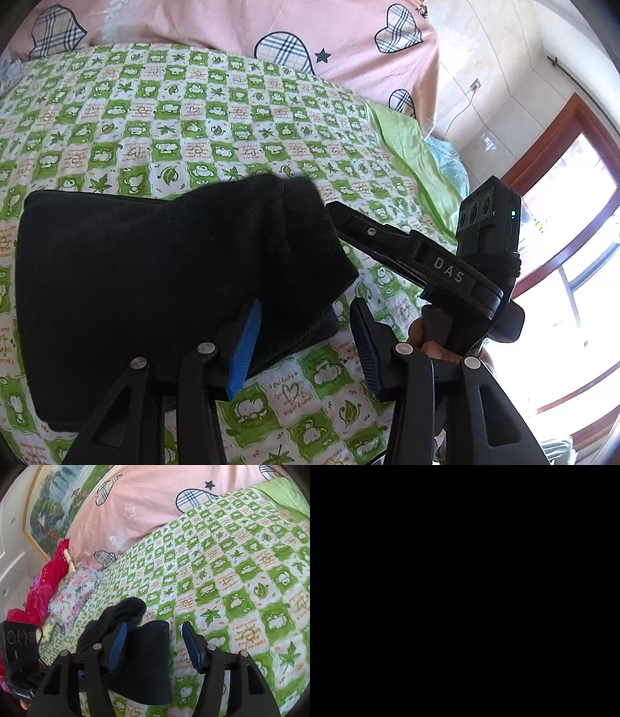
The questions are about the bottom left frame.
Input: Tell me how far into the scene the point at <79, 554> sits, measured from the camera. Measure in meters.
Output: ~0.633 meters.
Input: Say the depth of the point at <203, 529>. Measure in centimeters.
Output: ~29.2 centimeters.
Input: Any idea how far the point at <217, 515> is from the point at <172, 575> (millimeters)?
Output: ~244 millimeters.
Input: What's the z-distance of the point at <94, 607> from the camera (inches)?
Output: ~19.9 inches.
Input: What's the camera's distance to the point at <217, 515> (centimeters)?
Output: ~26.7 centimeters.
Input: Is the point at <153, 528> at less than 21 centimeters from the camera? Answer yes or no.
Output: No.
